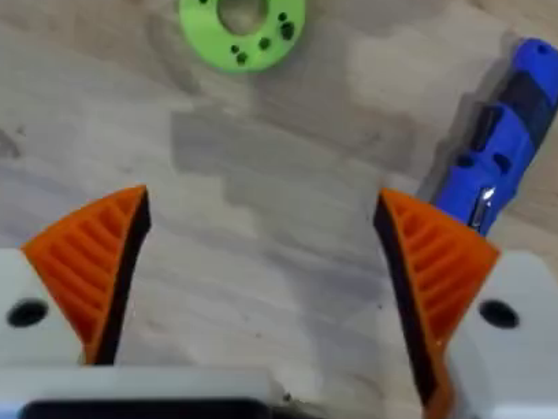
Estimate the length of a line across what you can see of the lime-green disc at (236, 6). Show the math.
Real size ~ 8.9 cm
Opposite edges: (179, 6), (305, 6)
Apparent size = 305 - 179 = 126 px
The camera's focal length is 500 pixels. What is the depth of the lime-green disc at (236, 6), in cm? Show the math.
Distance from the camera = focal length * real size / apparent size = 500 * 8.9 / 126 = 35.3 cm
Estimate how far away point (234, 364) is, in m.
0.465
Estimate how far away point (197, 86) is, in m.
0.388
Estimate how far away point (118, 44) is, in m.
0.374
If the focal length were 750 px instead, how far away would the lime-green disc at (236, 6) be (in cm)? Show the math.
Distance from the camera = focal length * real size / apparent size = 750 * 8.9 / 126 = 53.0 cm
